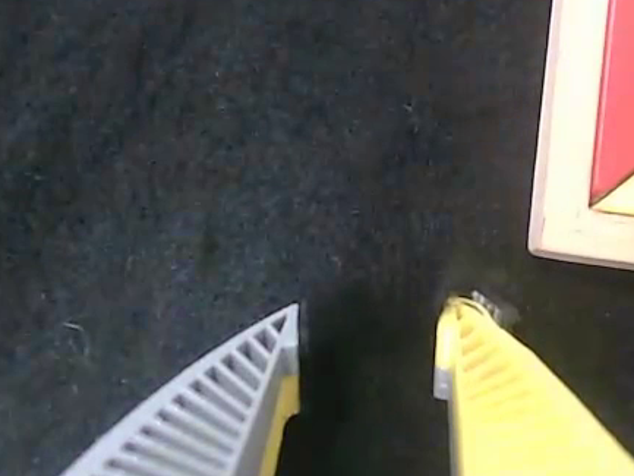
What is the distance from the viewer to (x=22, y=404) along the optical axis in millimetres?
134

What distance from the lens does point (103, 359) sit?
0.440 ft

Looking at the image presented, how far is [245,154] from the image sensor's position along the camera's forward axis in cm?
14.1

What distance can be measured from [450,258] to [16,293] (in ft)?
0.286

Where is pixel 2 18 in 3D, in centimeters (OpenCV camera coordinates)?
(-6.7, -4.7, 14.4)

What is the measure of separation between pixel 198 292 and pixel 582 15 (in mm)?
98

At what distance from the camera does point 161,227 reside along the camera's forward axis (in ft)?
0.444

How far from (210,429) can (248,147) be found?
2.58 inches

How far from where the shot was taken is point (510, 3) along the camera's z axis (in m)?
0.140

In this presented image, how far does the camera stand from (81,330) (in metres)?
0.134

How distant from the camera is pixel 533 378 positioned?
0.334ft

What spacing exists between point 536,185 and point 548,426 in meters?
0.060

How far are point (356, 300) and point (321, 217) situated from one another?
0.063ft

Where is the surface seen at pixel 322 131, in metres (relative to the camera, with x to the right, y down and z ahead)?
(0.001, -0.023, 0.141)

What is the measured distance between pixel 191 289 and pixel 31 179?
42 millimetres

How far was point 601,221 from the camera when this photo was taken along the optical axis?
0.135 m

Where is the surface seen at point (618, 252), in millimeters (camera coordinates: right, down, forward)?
(62, 3, 135)

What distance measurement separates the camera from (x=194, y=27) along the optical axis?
14.2cm
